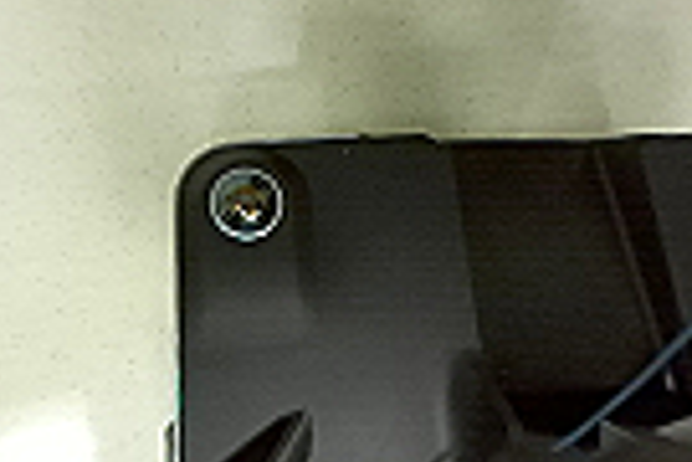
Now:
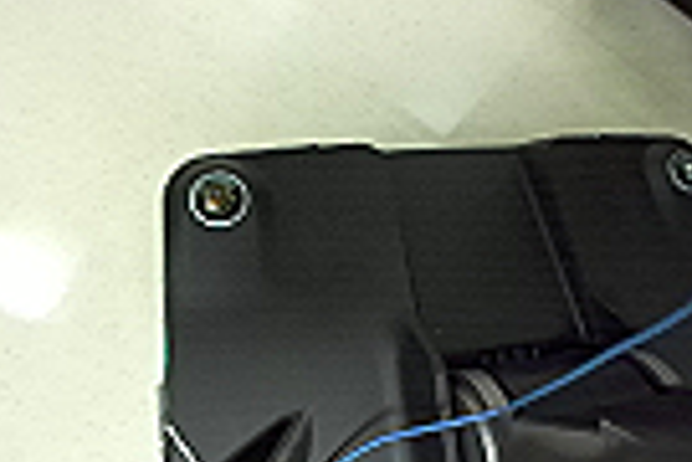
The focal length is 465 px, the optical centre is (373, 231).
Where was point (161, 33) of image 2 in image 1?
[45, 74]
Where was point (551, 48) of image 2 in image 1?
out of view
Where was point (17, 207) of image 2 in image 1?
out of view
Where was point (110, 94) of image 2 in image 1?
[10, 171]
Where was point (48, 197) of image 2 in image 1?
out of view
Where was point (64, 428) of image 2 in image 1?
out of view
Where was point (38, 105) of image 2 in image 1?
out of view
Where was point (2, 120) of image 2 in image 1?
out of view
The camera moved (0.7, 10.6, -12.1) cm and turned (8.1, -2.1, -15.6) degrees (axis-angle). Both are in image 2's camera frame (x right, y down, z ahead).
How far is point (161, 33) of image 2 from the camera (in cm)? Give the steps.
In image 1: (45, 74)
Lens distortion: small
Corrected for the turn = (45, 74) rotated by (-8.1, 2.1, 15.6) degrees = (126, 73)
Shift in y = 73 - 33 = 40 px
Pixels from centre = 73 - 231 = -158 px
Depth = (focal length · move down - pixels from centre · move ahead) / shift = (465 · 10.6 - (-158) · (-12.1)) / 40 = (4929 - 1911.8) / 40 = 3017.2 / 40 = 75.4 cm
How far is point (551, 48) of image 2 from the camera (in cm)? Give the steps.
In image 1: out of view, so can't triangulate
Depth ≈ 91.9 cm
